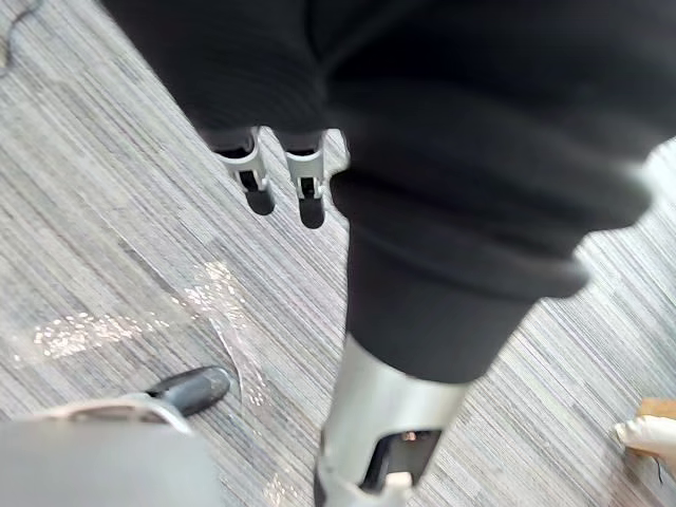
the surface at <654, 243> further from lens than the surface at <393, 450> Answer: Yes
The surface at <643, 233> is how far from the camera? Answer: 1001 mm
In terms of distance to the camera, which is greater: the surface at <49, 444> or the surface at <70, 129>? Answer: The surface at <70, 129>
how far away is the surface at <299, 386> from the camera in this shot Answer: 578 mm
